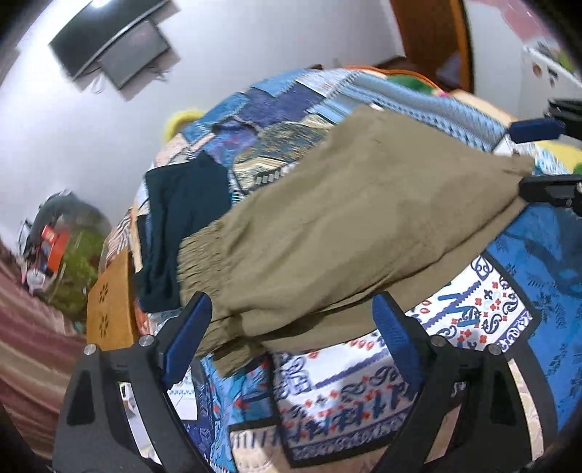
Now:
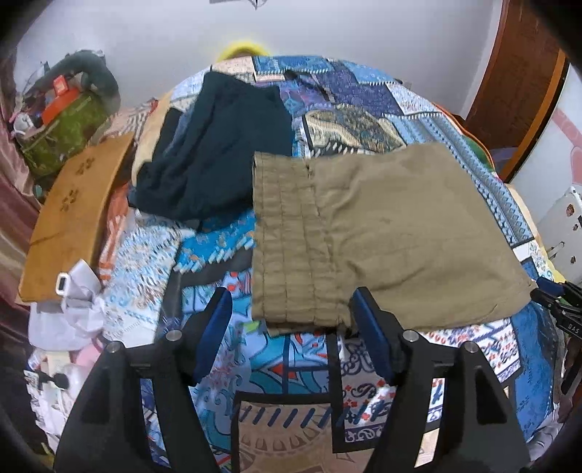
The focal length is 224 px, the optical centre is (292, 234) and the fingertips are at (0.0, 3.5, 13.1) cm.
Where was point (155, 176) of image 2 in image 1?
[145, 283]
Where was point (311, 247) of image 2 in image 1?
[217, 293]
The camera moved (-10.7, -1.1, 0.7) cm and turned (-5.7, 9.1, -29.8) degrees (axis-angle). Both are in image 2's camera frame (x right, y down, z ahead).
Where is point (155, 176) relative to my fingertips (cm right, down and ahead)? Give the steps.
In image 1: (145, 283)
Lens distortion: too large to triangulate
Depth ~ 27.1 cm
Right of the camera ~ -19.7 cm
Down from the camera ~ -8.4 cm
From the fingertips = (right, down, depth) - fingertips = (-19.7, -8.4, 27.1) - (0.0, 3.5, 13.1) = (-19.7, -11.9, 14.0) cm
Is that point where the fingertips would close? no
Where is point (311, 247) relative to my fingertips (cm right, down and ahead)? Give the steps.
In image 1: (217, 293)
Lens distortion: small
Corrected for the turn = (217, 293) rotated by (5.7, -9.1, 29.8) degrees = (162, 217)
Parallax in x = 162 - 311 = -149 px
Pixels from centre = 162 - 292 = -130 px
Depth = (focal length * move right - pixels from centre * move ahead) / parallax = (224 * (-10.7) - (-130) * 0.7) / (-149) = (-2396.8 - (-91)) / (-149) = -2305.8 / (-149) = 15.5 cm
Right of the camera = (x - centre x) * depth / focal length = (311 - 292) * 15.5 / 224 = 1.3 cm
Down from the camera = (y - centre y) * depth / focal length = (247 - 234) * 15.5 / 224 = 0.9 cm
From the fingertips = (right, down, depth) - fingertips = (1.3, 0.9, 15.5) - (0.0, 3.5, 13.1) = (1.3, -2.6, 2.4) cm
Is that point where the fingertips would close? no
